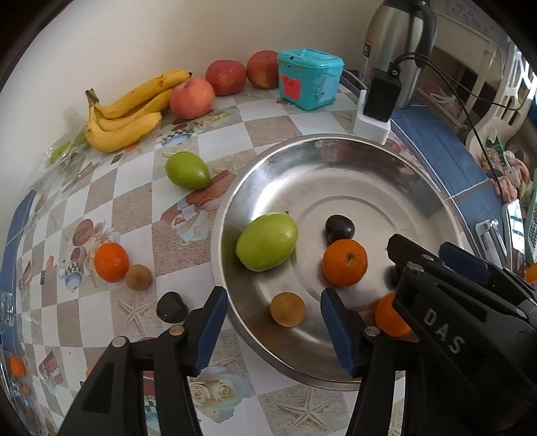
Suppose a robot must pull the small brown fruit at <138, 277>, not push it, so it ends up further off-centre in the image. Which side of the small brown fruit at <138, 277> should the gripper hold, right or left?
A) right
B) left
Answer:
B) left
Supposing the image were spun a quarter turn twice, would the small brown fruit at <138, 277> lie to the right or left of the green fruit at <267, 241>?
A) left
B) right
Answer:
B) right
